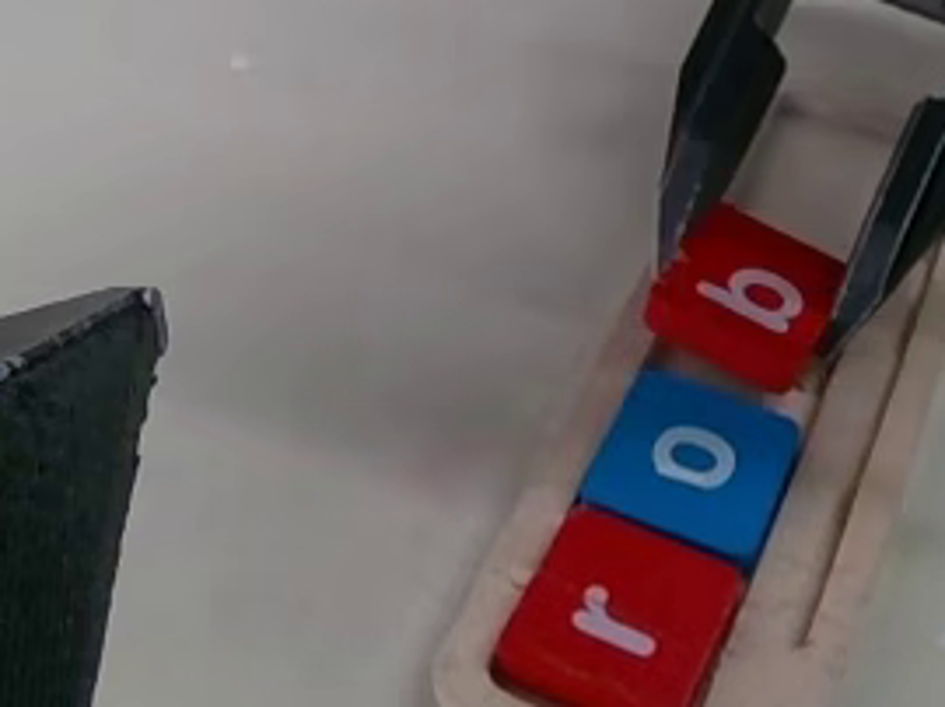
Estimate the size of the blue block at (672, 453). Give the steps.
Actual span ≈ 3.0 cm
Endpoints: (613, 429), (778, 497)
Span in pixels = √((778 − 613)² + (497 − 429)²) = 178 px
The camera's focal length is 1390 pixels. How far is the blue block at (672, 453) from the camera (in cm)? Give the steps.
Depth = focal length × actual span ÷ span in pixels = 1390 × 3.0 ÷ 178 = 23.4 cm
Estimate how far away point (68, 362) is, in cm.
8.4
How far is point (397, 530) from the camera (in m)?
0.226
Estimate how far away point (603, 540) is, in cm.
22.5
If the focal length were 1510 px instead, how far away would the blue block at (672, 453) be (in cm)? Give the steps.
Depth = focal length × actual span ÷ span in pixels = 1510 × 3.0 ÷ 178 = 25.4 cm
